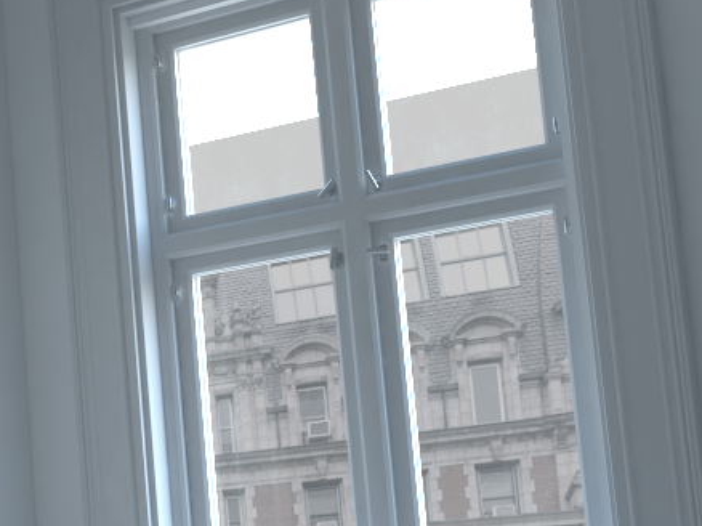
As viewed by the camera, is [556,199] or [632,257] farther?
[556,199]

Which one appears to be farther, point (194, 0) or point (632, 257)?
point (194, 0)

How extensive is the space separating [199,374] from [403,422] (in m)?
0.53

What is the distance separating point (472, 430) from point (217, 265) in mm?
738

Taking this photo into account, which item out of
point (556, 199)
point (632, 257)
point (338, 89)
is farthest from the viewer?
point (338, 89)

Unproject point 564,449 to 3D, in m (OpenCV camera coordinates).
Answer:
(0.45, 0.39, 3.00)

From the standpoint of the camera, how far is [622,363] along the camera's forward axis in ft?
9.30

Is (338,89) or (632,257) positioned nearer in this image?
(632,257)

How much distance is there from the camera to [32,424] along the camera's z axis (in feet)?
11.3

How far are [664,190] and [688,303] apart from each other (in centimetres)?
23

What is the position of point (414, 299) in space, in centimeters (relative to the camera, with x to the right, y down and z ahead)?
(14, 8, 318)

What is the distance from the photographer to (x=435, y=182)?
317 cm

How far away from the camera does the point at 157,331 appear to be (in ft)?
11.1

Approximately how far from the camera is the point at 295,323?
3.29 meters

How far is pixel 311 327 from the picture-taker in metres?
3.27

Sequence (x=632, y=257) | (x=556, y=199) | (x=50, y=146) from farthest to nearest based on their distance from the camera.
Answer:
1. (x=50, y=146)
2. (x=556, y=199)
3. (x=632, y=257)

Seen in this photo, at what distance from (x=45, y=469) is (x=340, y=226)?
3.11ft

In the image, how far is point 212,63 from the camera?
3.47 m

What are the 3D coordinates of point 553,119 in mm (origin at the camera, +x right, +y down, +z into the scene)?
(427, -300, 3069)

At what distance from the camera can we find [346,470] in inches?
126

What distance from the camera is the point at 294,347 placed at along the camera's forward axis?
3285 mm

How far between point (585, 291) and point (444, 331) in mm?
349

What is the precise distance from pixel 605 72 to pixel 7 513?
169 centimetres
